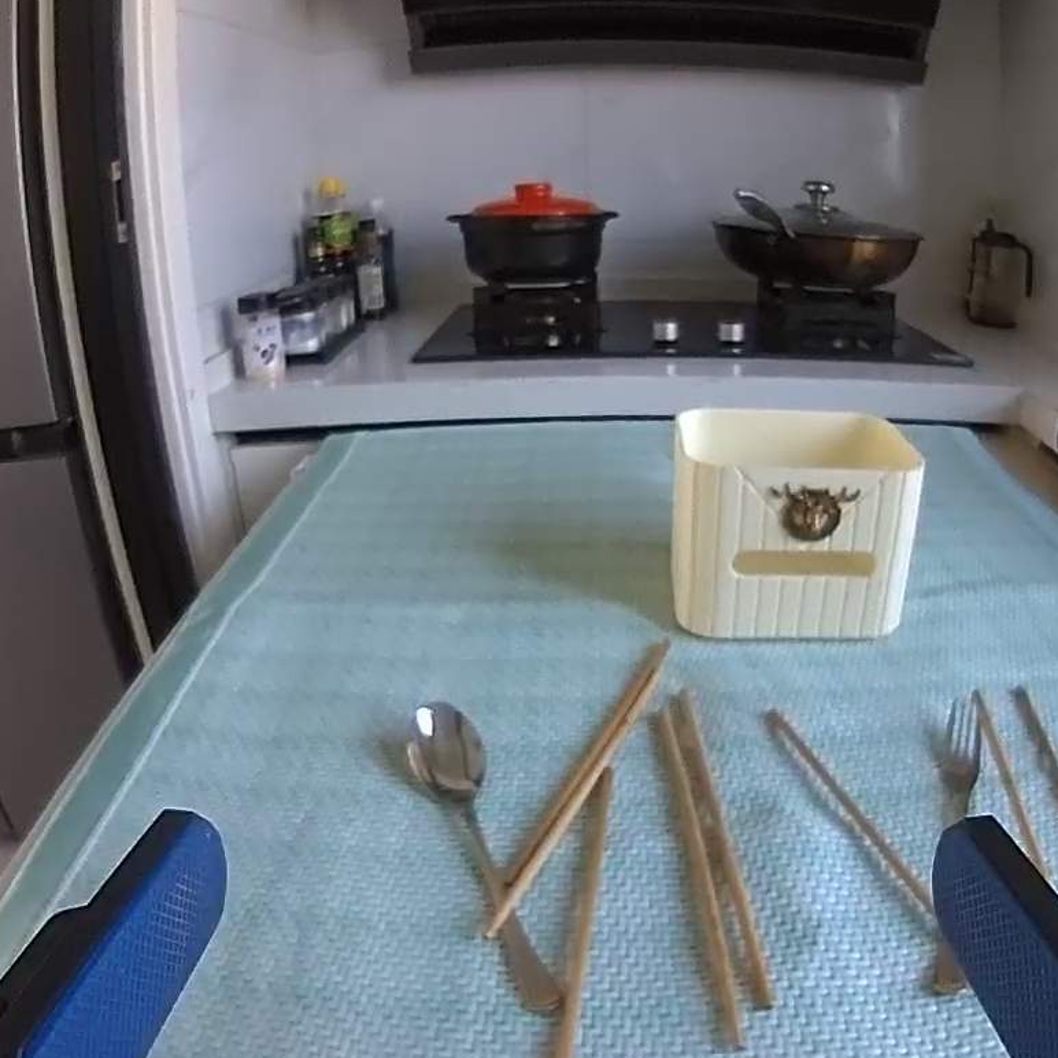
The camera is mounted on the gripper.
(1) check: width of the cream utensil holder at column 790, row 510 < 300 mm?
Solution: Yes
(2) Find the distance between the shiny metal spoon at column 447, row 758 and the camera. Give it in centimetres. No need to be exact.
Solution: 44 cm
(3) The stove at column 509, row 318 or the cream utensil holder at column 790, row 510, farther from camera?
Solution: The stove
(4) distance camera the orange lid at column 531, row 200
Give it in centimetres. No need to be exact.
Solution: 114 cm
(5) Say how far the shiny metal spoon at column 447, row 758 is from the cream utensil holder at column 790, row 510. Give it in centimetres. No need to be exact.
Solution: 26 cm
